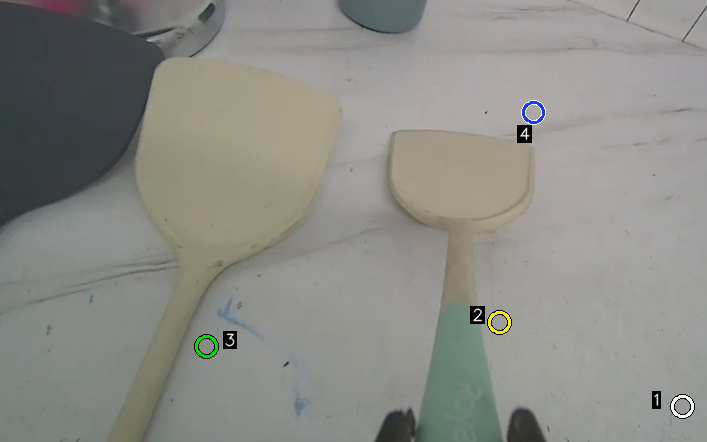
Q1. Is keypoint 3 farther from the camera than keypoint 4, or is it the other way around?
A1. keypoint 4

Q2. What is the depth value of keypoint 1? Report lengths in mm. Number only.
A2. 256

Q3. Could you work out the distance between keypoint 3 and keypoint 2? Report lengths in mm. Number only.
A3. 143

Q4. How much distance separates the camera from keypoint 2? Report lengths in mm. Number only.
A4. 266

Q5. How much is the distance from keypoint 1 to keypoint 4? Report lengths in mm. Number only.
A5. 208

